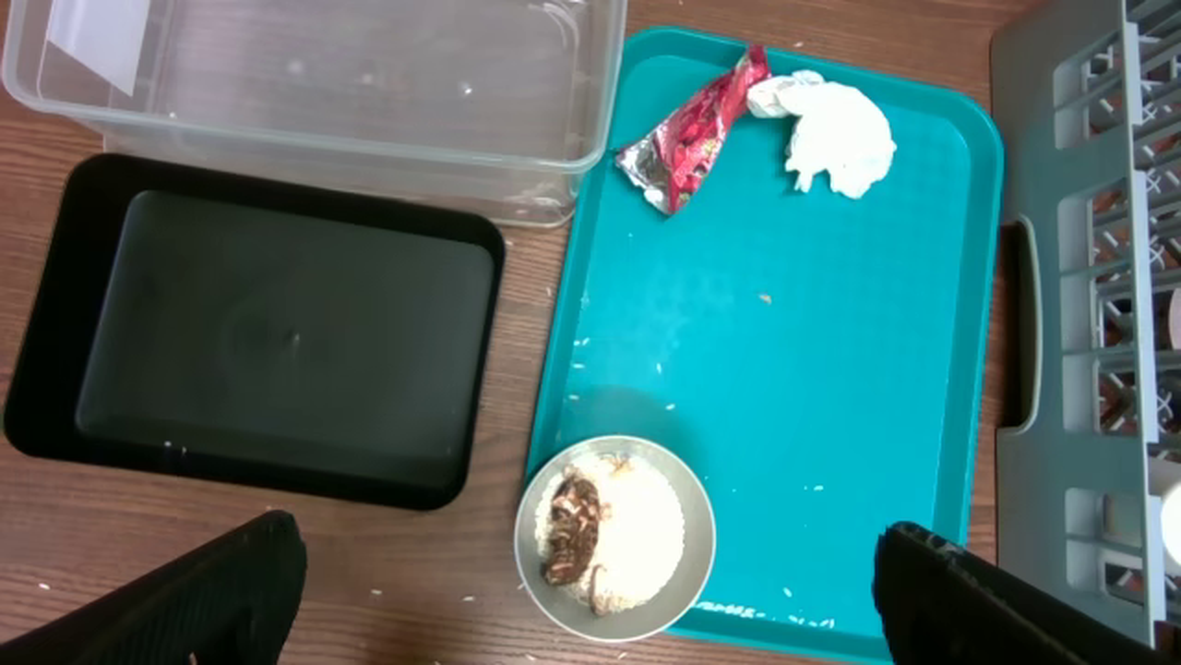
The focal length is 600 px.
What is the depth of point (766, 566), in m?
0.404
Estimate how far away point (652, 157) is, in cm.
41.2
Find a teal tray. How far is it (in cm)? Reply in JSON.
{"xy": [794, 370], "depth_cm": 42.2}
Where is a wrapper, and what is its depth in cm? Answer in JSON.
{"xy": [692, 133], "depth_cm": 41.3}
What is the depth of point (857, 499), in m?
0.415
